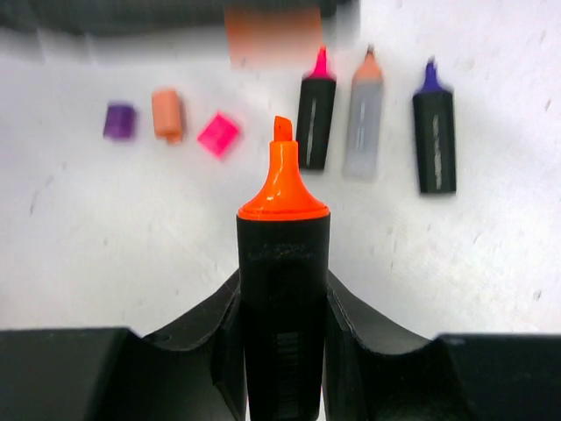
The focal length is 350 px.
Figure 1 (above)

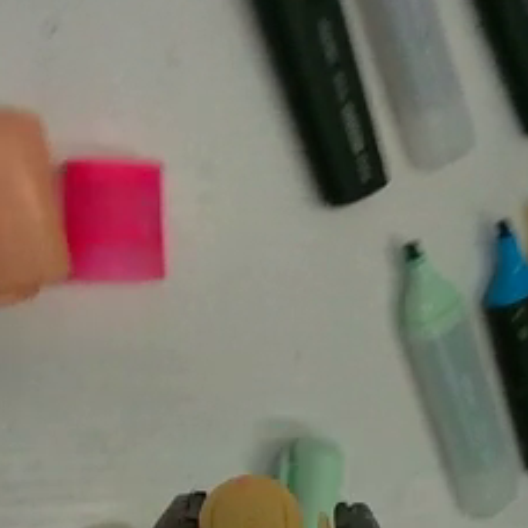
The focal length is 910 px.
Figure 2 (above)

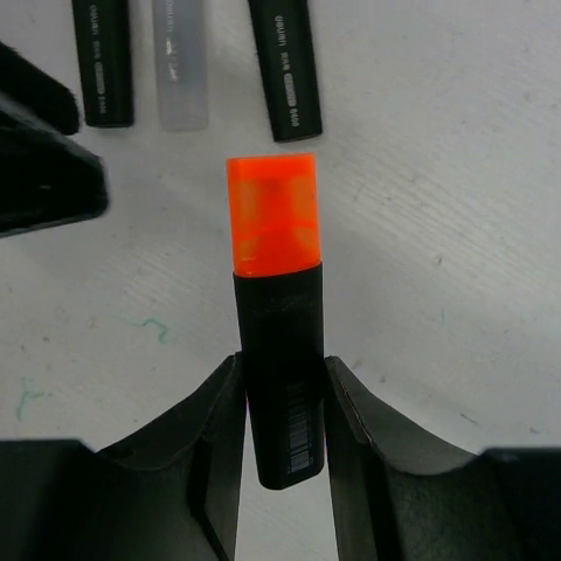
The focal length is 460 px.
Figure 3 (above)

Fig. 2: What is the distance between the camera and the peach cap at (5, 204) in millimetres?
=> 204 millimeters.
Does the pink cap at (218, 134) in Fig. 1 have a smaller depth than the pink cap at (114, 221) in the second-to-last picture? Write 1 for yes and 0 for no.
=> 0
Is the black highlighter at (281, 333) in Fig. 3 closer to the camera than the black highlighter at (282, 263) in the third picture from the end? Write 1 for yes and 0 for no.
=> 0
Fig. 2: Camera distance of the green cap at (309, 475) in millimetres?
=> 264 millimeters.
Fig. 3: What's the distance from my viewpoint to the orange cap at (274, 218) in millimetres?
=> 122 millimeters.
